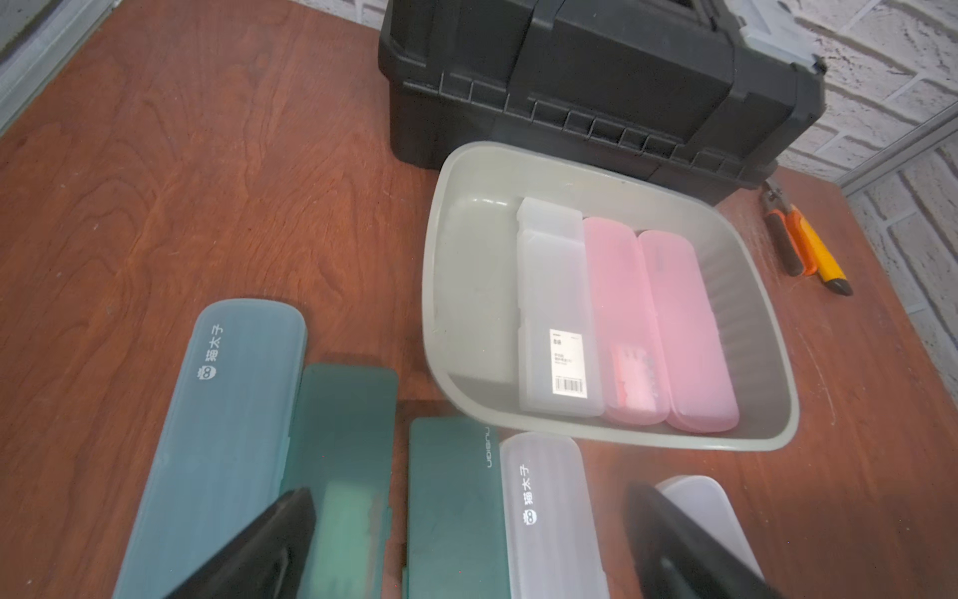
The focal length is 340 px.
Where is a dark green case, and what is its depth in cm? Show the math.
Pixel: (457, 560)
Endpoints: (408, 508), (503, 508)
Size in pixels = 503 - 408 = 95 px
Real size ≈ 6.7 cm
Distance from the camera = focal length * real size / size in pixels = 340 * 6.7 / 95 = 24.0 cm
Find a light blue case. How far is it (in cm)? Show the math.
Pixel: (221, 450)
Endpoints: (159, 439), (281, 476)
Size in pixels = sqrt((281 - 159)^2 + (476 - 439)^2) = 127 px
Real size ≈ 7.9 cm
Distance from the camera = focal length * real size / size in pixels = 340 * 7.9 / 127 = 21.1 cm
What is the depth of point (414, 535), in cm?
22.1
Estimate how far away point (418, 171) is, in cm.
37.7
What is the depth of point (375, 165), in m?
0.366
